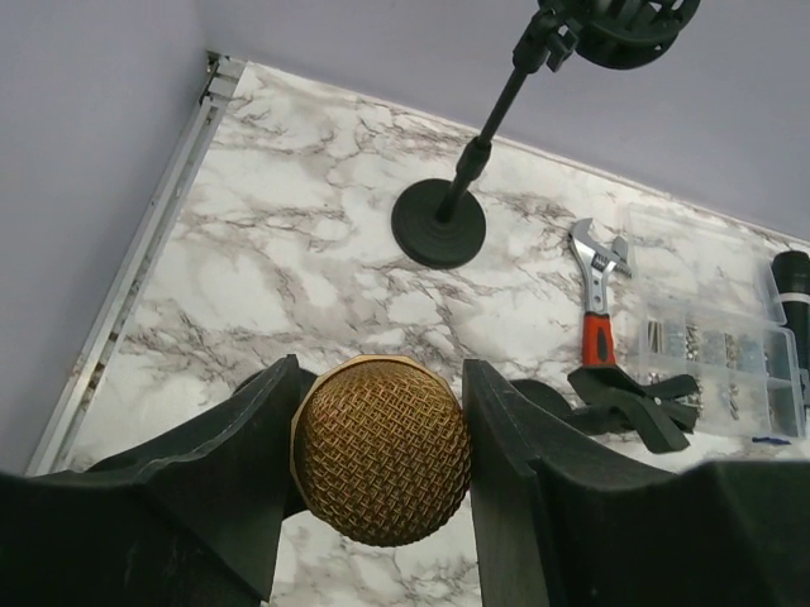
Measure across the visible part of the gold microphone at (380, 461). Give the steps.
Real size ~ 4.7 cm
Edge pixels: (380, 357), (380, 545)
Apparent size = 545 - 357 = 188 px
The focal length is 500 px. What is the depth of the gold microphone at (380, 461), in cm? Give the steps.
Distance from the camera = focal length * real size / apparent size = 500 * 4.7 / 188 = 12.5 cm
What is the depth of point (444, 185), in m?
0.572
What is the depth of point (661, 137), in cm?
58.3
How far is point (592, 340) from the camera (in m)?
0.551
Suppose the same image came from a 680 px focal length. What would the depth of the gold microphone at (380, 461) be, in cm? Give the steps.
Distance from the camera = focal length * real size / apparent size = 680 * 4.7 / 188 = 17.0 cm
